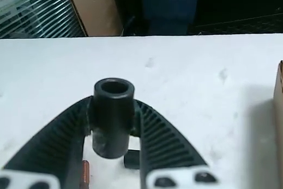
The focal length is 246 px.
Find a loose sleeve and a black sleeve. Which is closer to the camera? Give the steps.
Loose sleeve: at (132, 158), depth ~ 22.2 cm
Black sleeve: at (112, 116), depth ~ 11.9 cm
Comparison: 11.9 < 22.2
Closer to the camera: black sleeve
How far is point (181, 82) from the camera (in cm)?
30.0
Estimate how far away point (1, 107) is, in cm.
33.4
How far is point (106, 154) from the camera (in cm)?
13.1
